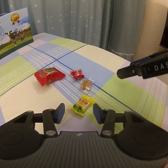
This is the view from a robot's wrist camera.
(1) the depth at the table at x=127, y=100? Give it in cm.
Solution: 19.9
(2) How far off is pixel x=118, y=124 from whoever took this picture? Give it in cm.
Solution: 15.8
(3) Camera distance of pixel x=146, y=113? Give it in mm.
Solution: 174
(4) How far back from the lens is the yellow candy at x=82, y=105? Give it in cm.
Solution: 17.8
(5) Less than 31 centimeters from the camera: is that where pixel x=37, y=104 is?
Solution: yes
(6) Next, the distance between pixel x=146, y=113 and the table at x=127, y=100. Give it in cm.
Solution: 5.6
